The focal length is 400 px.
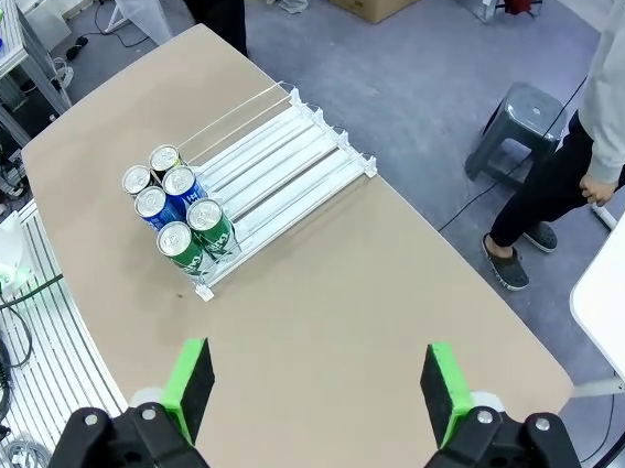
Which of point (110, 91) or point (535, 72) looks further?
point (535, 72)

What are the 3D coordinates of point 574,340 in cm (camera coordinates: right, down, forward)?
(112.2, 45.3, 139.2)

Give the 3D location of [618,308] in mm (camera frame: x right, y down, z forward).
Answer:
(580, 140, 581)

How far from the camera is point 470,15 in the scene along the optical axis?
2175mm

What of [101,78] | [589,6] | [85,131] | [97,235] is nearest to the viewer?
[97,235]

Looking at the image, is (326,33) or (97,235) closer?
(97,235)

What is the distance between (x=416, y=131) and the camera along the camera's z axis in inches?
71.27

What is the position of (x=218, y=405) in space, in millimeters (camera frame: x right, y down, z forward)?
(-147, 269, 570)

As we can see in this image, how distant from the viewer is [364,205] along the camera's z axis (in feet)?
2.26

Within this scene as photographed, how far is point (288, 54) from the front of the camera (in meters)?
2.05

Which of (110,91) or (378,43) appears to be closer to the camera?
(110,91)

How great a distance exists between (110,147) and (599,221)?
6.612 feet

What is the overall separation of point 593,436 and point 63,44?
4.00 meters

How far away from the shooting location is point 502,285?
1506 mm

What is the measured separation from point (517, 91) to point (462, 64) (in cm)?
73.8

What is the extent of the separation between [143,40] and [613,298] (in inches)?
106.73

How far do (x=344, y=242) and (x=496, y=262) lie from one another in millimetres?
1077

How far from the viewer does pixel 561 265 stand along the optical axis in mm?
1521

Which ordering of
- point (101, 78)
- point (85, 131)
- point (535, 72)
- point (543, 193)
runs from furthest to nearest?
point (101, 78) > point (535, 72) > point (543, 193) > point (85, 131)

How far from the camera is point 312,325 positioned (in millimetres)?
612

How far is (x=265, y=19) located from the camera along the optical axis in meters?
2.19

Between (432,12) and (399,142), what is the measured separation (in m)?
1.13

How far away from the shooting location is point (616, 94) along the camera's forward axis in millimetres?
584
